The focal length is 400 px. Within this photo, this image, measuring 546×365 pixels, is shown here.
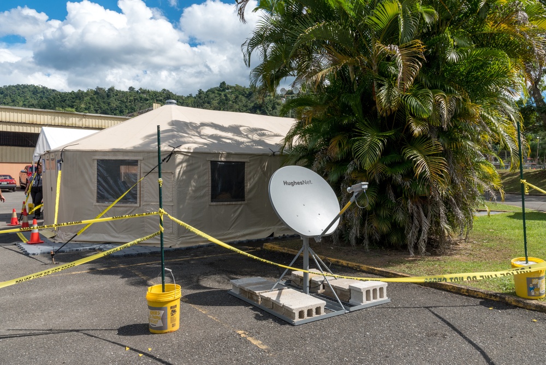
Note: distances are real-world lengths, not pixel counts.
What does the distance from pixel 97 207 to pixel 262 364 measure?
26.5ft

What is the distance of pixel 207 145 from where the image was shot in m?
10.9

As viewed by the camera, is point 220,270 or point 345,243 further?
point 345,243

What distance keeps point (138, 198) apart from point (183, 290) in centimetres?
444

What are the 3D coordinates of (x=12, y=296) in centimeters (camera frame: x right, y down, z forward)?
(-412, 181, 638)

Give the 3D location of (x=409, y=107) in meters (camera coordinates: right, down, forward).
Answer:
(2.66, -1.46, 7.86)

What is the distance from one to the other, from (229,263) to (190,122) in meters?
5.25

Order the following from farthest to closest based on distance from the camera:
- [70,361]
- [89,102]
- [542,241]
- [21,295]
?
[89,102] > [542,241] > [21,295] > [70,361]

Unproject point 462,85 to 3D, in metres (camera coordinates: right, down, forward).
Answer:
(4.00, -2.04, 8.50)

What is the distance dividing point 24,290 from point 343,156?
21.6ft

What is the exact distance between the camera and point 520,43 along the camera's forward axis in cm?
867

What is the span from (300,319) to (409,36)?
591cm

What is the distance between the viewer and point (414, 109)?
307 inches

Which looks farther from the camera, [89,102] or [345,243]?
[89,102]

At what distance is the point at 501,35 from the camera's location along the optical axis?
8.77m

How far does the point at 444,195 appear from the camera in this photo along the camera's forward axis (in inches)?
328

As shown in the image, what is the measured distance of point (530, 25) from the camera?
834cm

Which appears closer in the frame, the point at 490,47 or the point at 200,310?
the point at 200,310

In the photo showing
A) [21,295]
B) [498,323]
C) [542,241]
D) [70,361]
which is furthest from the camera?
[542,241]

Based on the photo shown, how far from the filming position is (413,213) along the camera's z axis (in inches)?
340

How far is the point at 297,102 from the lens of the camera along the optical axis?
9938mm

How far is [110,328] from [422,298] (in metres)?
4.46

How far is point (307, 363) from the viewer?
4.10 metres
